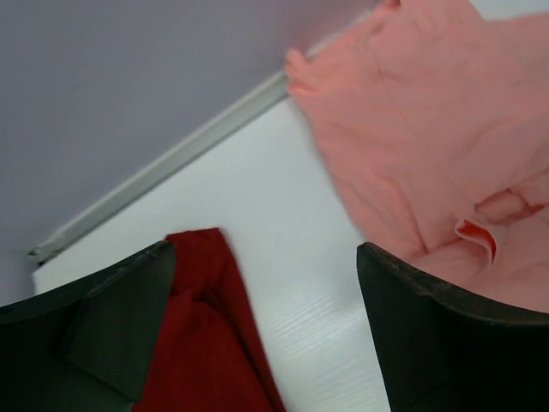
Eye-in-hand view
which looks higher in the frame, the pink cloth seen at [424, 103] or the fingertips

In the frame, the pink cloth seen at [424, 103] appears higher than the fingertips.

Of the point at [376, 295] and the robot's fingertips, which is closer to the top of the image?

The robot's fingertips are nearer the top of the image than the point at [376, 295].

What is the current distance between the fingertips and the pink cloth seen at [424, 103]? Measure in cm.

Distance is 29.4 centimetres.

